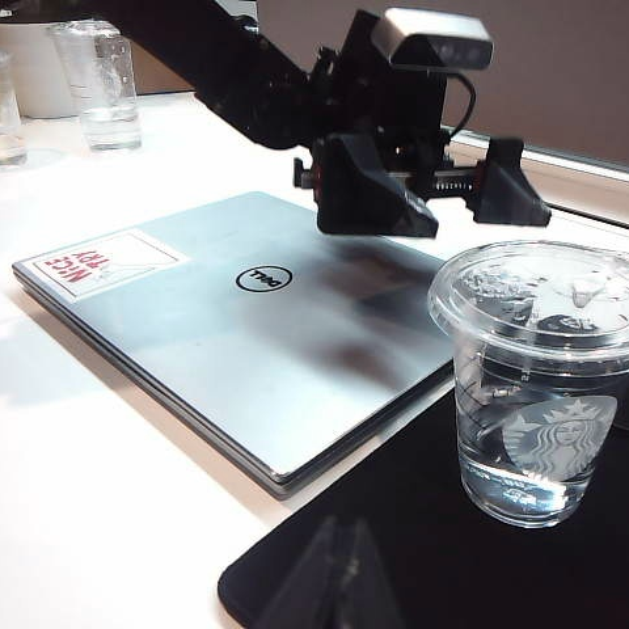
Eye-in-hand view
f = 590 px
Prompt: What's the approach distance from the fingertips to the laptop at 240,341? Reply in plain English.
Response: 238 millimetres.

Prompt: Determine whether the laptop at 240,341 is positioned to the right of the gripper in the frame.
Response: No.

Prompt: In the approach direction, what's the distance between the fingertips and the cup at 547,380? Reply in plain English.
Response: Something like 110 millimetres.

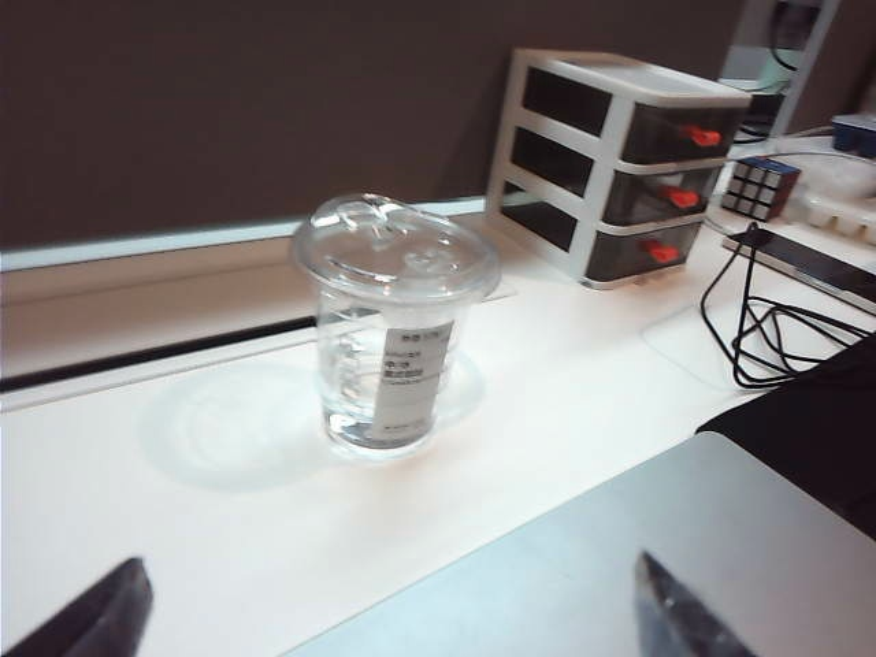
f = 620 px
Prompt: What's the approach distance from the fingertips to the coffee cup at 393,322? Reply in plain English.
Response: 167 millimetres.

